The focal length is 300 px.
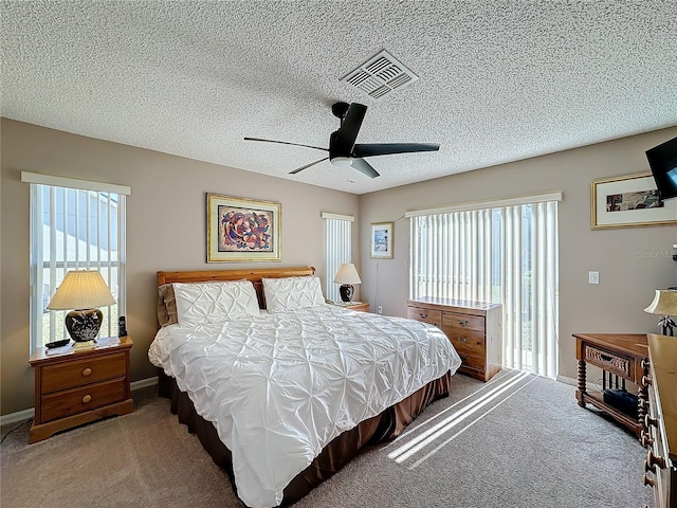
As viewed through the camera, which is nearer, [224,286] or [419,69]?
[419,69]

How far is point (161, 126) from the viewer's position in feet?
8.68

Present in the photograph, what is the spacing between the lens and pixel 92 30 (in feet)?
4.98

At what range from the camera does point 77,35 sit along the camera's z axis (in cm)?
155

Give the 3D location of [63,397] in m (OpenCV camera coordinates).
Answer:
(-2.13, 1.11, 2.31)

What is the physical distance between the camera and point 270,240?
421cm

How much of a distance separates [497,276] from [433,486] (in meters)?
2.70

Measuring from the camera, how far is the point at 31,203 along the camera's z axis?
259 cm

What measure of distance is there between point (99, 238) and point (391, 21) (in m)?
3.16

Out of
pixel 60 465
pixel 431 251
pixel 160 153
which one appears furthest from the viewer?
pixel 431 251

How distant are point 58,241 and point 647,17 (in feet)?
14.3

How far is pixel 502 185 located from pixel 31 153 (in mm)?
4851

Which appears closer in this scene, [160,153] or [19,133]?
[19,133]

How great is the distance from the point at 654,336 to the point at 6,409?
469 centimetres

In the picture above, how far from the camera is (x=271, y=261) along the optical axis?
4230mm

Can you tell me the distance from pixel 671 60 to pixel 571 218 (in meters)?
1.73

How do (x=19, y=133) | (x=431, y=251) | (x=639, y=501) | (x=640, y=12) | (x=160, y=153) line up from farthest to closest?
(x=431, y=251) > (x=160, y=153) > (x=19, y=133) > (x=639, y=501) > (x=640, y=12)

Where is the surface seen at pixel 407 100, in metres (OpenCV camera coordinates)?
(0.51, -1.13, 2.19)

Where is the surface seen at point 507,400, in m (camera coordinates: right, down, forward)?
(1.61, 1.40, 2.83)

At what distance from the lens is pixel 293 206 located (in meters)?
4.48

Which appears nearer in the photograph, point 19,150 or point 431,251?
point 19,150

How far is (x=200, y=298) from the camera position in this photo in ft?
10.0

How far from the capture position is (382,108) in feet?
7.59
